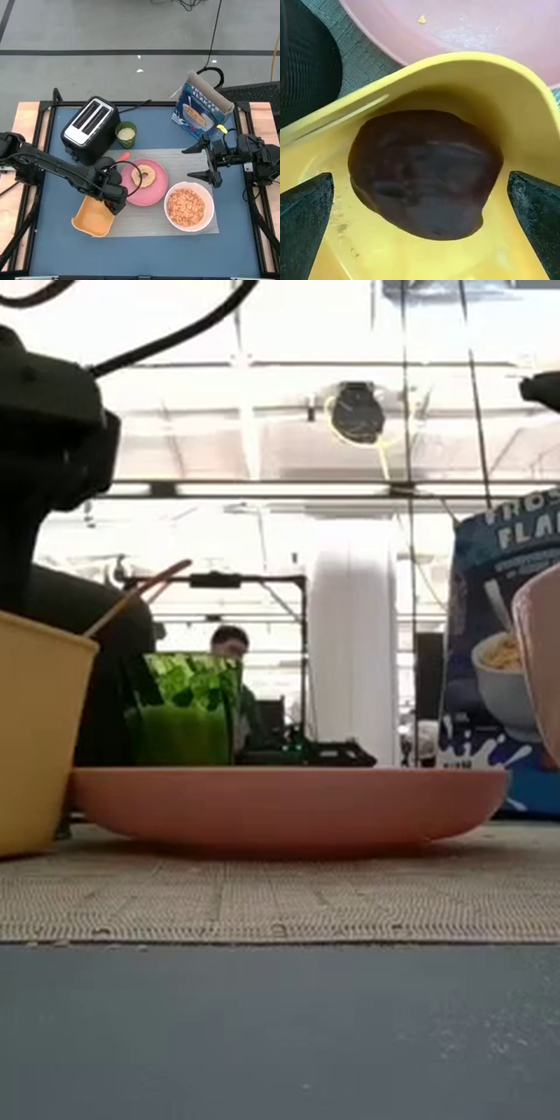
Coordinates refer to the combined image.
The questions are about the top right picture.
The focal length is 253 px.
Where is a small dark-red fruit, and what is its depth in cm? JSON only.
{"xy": [425, 172], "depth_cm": 11.0}
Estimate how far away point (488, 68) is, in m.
0.087
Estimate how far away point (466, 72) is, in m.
0.094
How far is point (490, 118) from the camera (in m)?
0.125
